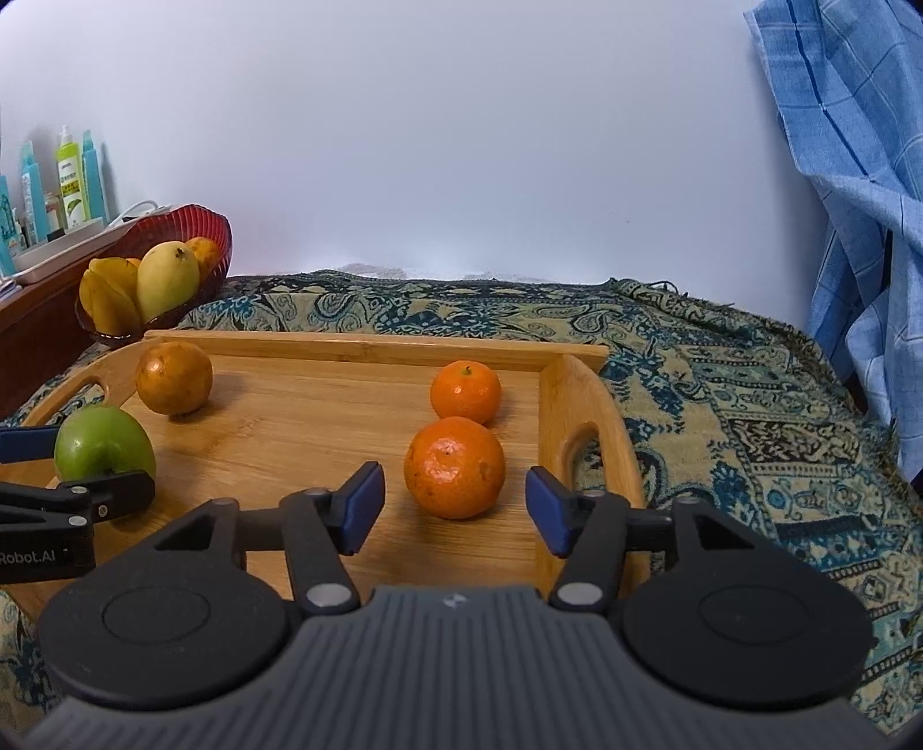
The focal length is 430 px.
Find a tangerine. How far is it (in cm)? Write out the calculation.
Position in the image: (456, 462)
Endpoints: (436, 515), (473, 421)
Size in pixels = sqrt((473 - 436)**2 + (515 - 421)**2) = 101 px
Real size ~ 4.1 cm
Distance = focal length * real size / size in pixels = 430 * 4.1 / 101 = 17.5 cm
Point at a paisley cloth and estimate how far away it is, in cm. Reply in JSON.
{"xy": [742, 420], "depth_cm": 23.7}
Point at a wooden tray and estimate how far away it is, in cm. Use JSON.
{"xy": [296, 412], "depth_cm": 24.3}
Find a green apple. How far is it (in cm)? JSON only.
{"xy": [101, 438], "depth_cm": 14.8}
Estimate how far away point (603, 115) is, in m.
0.426
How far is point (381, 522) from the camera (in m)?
0.176
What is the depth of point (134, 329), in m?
0.356
